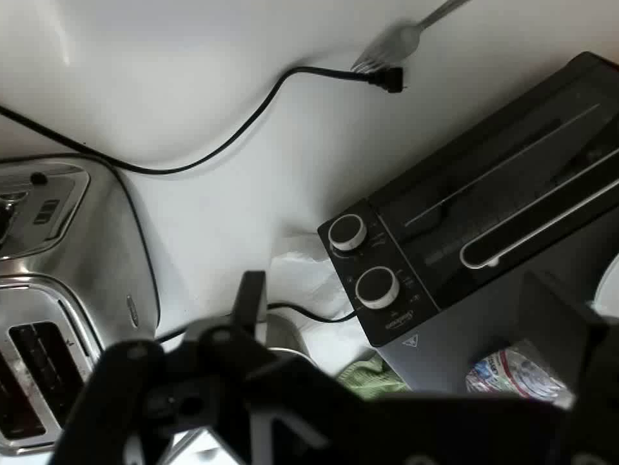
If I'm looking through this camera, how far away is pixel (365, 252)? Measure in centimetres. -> 50.9cm
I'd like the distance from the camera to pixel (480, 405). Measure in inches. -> 3.7in
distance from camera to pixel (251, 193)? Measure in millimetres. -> 553mm
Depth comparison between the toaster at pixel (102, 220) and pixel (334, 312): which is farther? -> Pixel (334, 312)
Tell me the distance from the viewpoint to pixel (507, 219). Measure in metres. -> 0.441m
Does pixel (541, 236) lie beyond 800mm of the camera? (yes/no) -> No
